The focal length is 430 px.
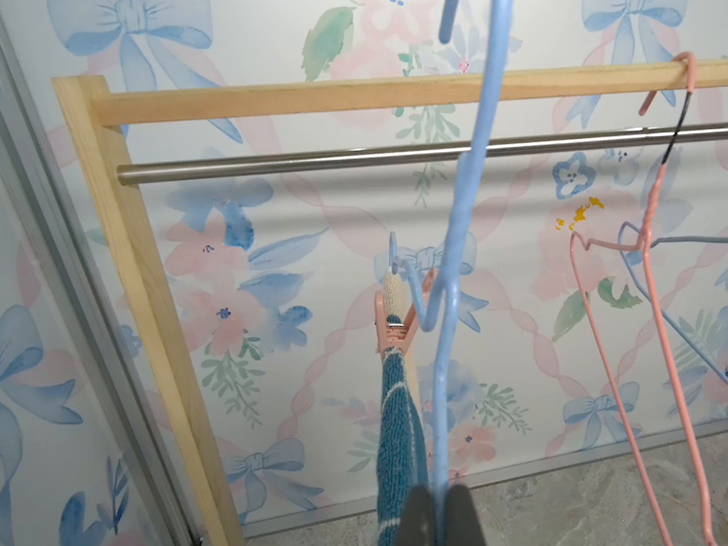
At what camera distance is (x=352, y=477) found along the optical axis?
0.72 meters

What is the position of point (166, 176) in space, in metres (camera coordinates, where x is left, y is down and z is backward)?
(0.108, -0.051, -0.267)

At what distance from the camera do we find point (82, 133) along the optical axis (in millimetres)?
251

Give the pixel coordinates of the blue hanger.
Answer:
(449,278)

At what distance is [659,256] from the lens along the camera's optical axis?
1.967 feet

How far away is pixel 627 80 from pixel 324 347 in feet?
1.62

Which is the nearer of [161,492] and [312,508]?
[161,492]

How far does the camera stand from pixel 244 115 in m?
0.24

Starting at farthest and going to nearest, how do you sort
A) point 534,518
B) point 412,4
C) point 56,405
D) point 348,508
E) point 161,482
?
point 348,508, point 161,482, point 534,518, point 56,405, point 412,4

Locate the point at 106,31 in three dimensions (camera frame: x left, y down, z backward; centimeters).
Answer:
(24.7, -22.4, -47.2)

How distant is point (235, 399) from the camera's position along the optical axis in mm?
650

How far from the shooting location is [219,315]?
599 mm

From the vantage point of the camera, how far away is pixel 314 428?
0.68 m

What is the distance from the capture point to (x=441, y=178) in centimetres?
54.3

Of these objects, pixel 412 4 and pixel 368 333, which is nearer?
pixel 412 4

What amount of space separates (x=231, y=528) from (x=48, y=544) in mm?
246

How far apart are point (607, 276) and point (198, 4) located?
0.61 meters

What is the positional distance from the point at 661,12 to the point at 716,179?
0.808ft
